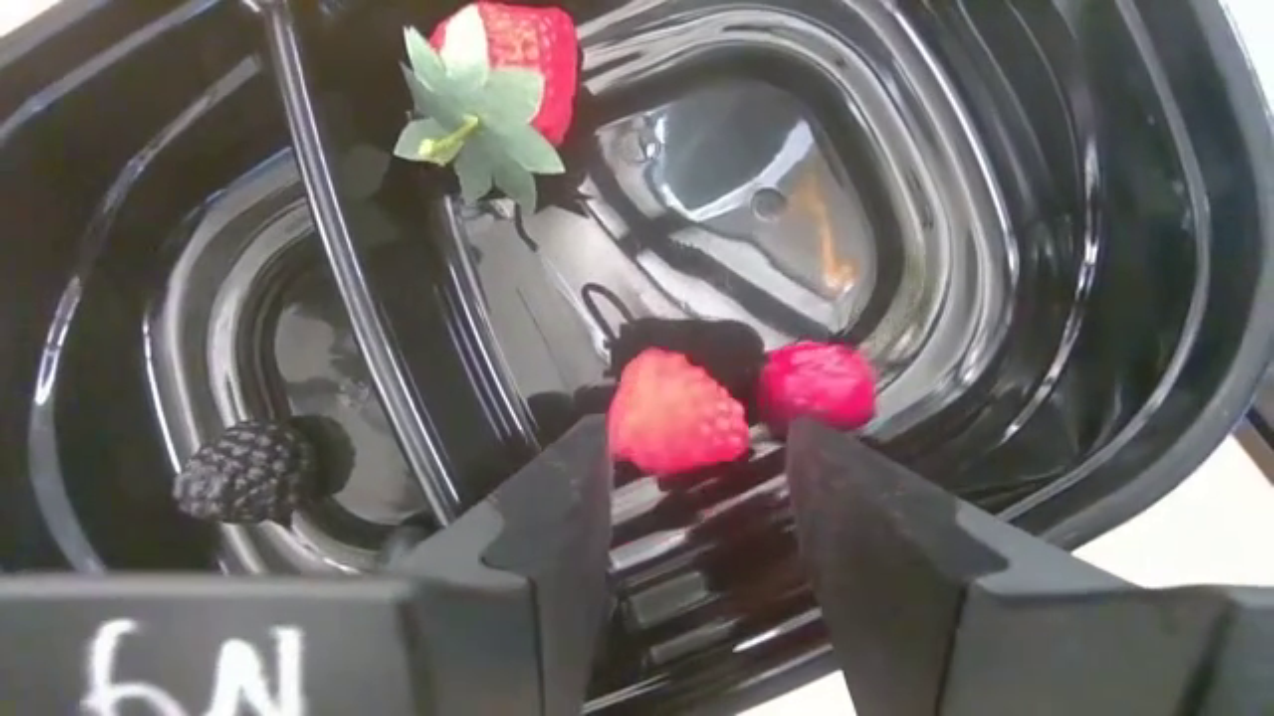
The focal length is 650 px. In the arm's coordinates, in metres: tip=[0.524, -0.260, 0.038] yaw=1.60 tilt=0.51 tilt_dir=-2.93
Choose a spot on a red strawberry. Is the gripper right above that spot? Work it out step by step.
Red strawberry: at (673, 418)
Spot straight below the gripper: (698, 462)
Offset right in the image ≈ -0.005 m
Offset up in the image ≈ 0.007 m
Image right, in the arm's axes = (cos(yaw), sin(yaw)) = (cos(1.60), sin(1.60)) = (-0.029, 1.000)
Image up, in the arm's axes = (-sin(yaw), cos(yaw)) = (-1.000, -0.029)
Move = offset right × image right + offset up × image up = -0.005 × (-0.029, 1.000) + 0.007 × (-1.000, -0.029) = (-0.007, -0.005) m
Goal = tip + move = (0.524, -0.260) + (-0.007, -0.005) = (0.517, -0.265) m
Length of the move = √((-0.007)² + (-0.005)²) = 0.009 m
Lined up (within 0.02 m)? 0.009 < 0.02, so yes
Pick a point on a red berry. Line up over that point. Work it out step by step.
Red berry: at (532, 40)
Spot straight below the gripper: (698, 462)
Offset right in the image ≈ -0.032 m
Offset up in the image ≈ 0.081 m
Image right, in the arm's axes = (cos(yaw), sin(yaw)) = (cos(1.60), sin(1.60)) = (-0.029, 1.000)
Image up, in the arm's axes = (-sin(yaw), cos(yaw)) = (-1.000, -0.029)
Move = offset right × image right + offset up × image up = -0.032 × (-0.029, 1.000) + 0.081 × (-1.000, -0.029) = (-0.080, -0.034) m
Goal = tip + move = (0.524, -0.260) + (-0.080, -0.034) = (0.444, -0.294) m
Length of the move = √((-0.080)² + (-0.034)²) = 0.087 m
Lined up before moving (within 0.02 m)? 0.087 ≥ 0.02, so no
